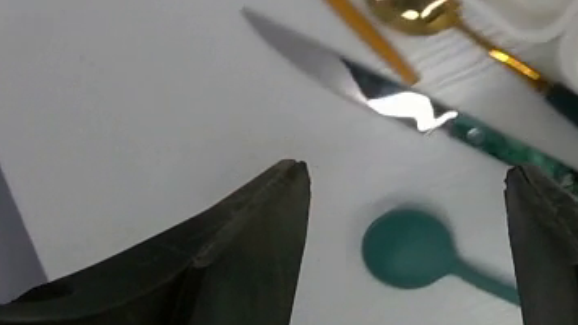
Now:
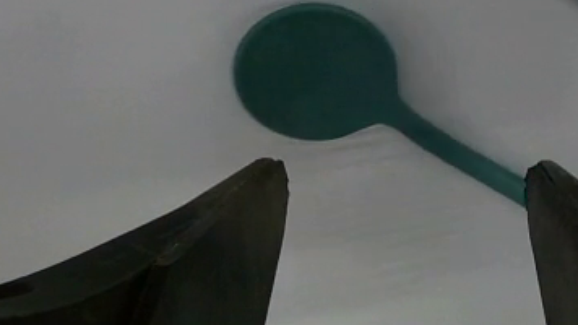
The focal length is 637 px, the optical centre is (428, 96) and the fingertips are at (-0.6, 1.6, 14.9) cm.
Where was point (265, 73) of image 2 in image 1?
[378, 249]
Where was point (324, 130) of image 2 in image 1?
[415, 281]
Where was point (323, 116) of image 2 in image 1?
[413, 272]
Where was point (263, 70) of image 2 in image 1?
[377, 247]
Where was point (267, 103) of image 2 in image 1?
[379, 266]
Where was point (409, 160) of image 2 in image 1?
[469, 295]
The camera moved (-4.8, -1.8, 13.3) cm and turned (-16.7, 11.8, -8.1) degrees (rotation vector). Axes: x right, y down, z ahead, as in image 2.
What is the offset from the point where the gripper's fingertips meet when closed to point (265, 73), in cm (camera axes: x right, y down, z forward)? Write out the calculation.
In image 1: (378, 249)
Lens distortion: small
Without the rotation = (378, 249) rotated by (16.7, -11.8, 8.1) degrees = (236, 45)
Parallax in x = 236 - 265 = -29 px
Pixels from centre = 236 - 428 = -192 px
Depth = (focal length × move right - pixels from centre × move ahead) / parallax = (637 × (-4.8) - (-192) × 13.3) / (-29) = (-3057.6 - (-2553.6)) / (-29) = -504 / (-29) = 17.4 cm
Right of the camera = (x - centre x) × depth / focal length = (265 - 428) × 17.4 / 637 = -4.5 cm
Down from the camera = (y - centre y) × depth / focal length = (73 - 96) × 17.4 / 637 = -0.6 cm
From the fingertips = (right, down, depth) - fingertips = (-4.5, -0.6, 17.4) - (-0.6, 1.6, 14.9) = (-3.9, -2.2, 2.5) cm
If I closed now, would that point be between the fingertips? no
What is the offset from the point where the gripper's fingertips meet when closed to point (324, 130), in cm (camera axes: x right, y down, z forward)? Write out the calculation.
In image 1: (415, 281)
Lens distortion: small
Without the rotation = (415, 281) rotated by (16.7, -11.8, 8.1) degrees = (271, 80)
Parallax in x = 271 - 324 = -53 px
Pixels from centre = 271 - 428 = -157 px
Depth = (focal length × move right - pixels from centre × move ahead) / parallax = (637 × (-4.8) - (-157) × 13.3) / (-53) = (-3057.6 - (-2088.1)) / (-53) = -969.5 / (-53) = 18.3 cm
Right of the camera = (x - centre x) × depth / focal length = (324 - 428) × 18.3 / 637 = -3.0 cm
Down from the camera = (y - centre y) × depth / focal length = (130 - 96) × 18.3 / 637 = 1.0 cm
From the fingertips = (right, down, depth) - fingertips = (-3.0, 1.0, 18.3) - (-0.6, 1.6, 14.9) = (-2.4, -0.6, 3.4) cm
If I closed now, would that point be between the fingertips? no
